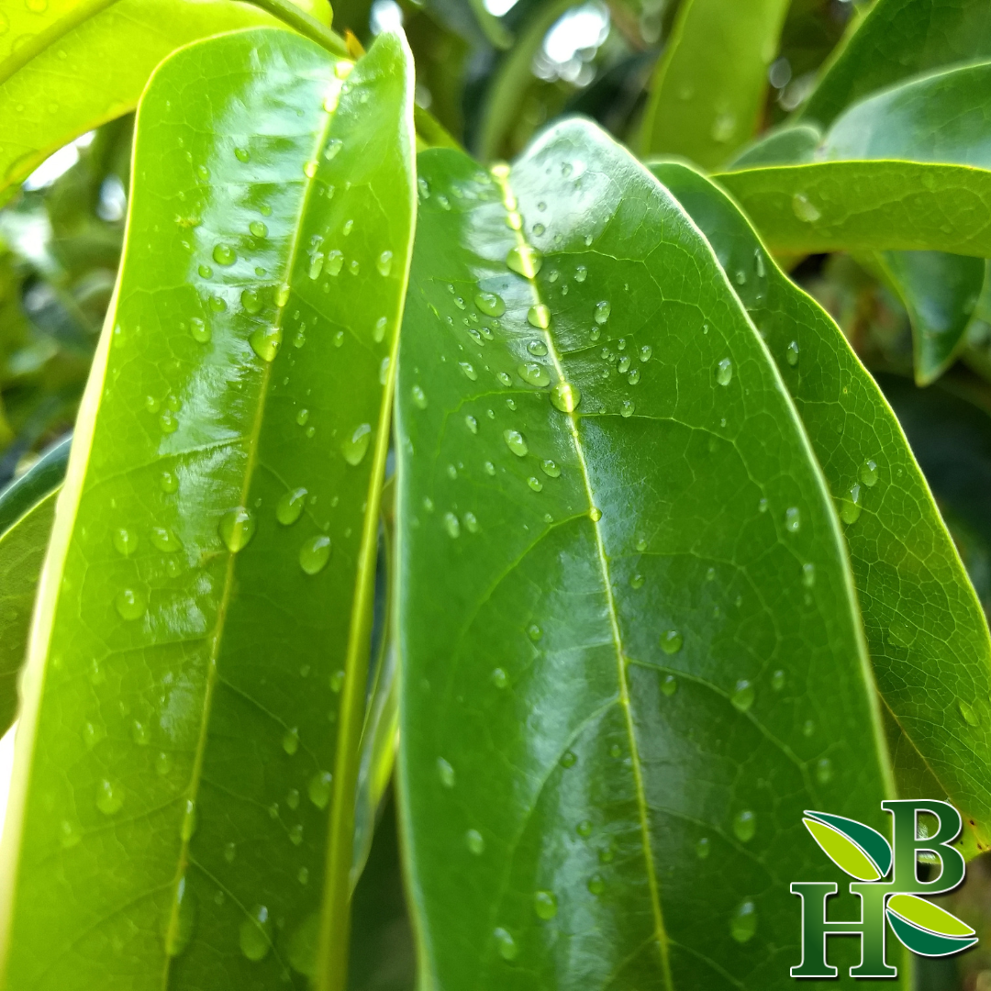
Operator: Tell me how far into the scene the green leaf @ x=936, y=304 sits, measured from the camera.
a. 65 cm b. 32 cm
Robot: b
